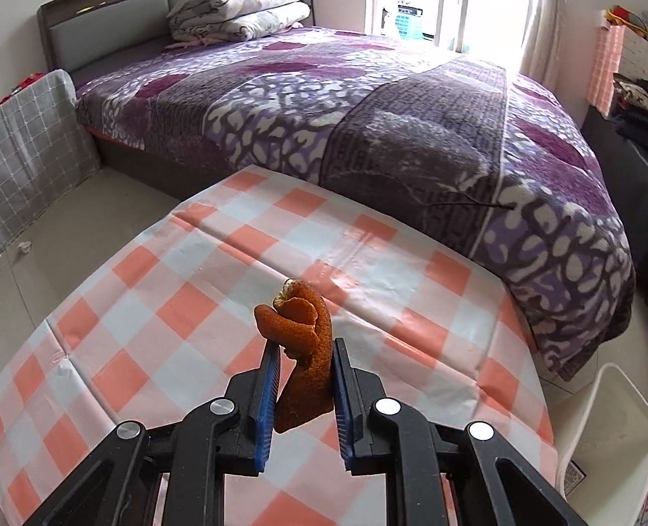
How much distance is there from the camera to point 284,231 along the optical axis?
1.271 ft

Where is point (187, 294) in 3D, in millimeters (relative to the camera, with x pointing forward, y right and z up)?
(325, -156, -36)

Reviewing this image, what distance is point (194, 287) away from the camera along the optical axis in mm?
332

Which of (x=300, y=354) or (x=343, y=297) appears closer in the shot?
(x=300, y=354)

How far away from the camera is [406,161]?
0.40 meters

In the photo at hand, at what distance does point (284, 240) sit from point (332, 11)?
2490 mm

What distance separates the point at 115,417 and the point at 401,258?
1.214ft

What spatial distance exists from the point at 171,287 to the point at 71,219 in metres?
0.89

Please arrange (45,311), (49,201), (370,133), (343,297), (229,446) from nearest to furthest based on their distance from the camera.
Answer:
(229,446) → (343,297) → (370,133) → (45,311) → (49,201)

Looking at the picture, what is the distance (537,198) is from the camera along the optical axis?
1.124 feet

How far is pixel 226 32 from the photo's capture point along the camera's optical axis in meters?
1.14

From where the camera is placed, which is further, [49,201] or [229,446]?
[49,201]

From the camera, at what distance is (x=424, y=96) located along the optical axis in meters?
0.53

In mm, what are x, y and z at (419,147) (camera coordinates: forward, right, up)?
(402, 137, 166)

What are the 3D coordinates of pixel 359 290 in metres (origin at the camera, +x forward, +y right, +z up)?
(0.330, 0.039, -0.029)

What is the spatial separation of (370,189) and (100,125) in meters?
0.98

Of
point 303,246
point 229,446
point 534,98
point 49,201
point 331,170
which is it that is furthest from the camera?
point 49,201

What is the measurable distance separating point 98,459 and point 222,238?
1.137ft

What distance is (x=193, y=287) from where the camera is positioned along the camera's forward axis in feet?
1.09

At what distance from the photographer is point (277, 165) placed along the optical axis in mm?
512

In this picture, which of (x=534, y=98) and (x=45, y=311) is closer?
(x=45, y=311)

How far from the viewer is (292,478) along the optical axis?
0.21 m

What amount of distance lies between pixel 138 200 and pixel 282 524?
1.00m
